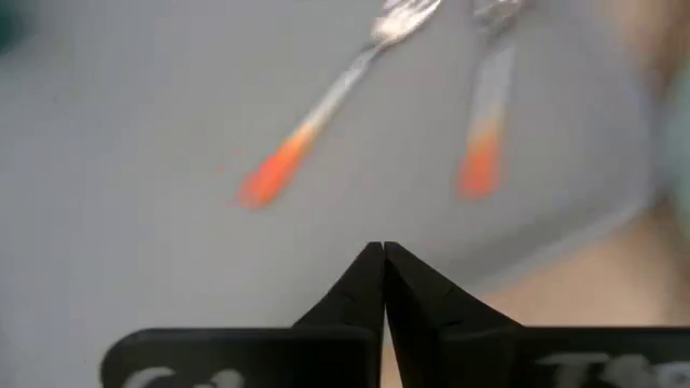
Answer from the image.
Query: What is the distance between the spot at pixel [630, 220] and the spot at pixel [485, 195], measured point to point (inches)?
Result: about 3.7 inches
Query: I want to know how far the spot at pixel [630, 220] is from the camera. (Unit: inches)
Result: about 8.6 inches
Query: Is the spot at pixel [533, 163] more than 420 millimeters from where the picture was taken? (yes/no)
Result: no
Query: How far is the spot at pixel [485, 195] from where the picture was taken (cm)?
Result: about 21.7 centimeters
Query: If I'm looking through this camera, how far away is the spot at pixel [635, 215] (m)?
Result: about 0.220 meters
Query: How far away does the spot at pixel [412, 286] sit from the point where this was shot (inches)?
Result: about 2.9 inches
